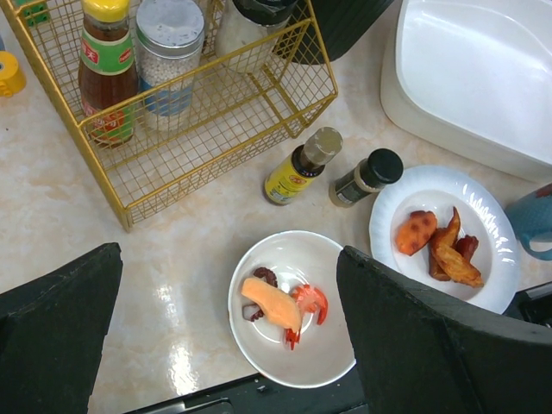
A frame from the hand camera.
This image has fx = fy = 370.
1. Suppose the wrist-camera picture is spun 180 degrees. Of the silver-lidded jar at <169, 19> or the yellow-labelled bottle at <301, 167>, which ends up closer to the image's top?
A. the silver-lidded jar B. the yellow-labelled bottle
B. the yellow-labelled bottle
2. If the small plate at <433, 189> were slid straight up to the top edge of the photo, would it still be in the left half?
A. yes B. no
B. no
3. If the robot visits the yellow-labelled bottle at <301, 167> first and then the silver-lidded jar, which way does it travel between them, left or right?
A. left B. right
A. left
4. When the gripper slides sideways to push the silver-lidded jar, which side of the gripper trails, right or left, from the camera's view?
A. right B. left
A. right
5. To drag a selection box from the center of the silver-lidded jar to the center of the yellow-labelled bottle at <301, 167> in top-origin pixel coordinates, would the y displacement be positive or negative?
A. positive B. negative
A. positive
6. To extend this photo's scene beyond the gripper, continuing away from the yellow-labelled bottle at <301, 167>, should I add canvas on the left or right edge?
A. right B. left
B. left
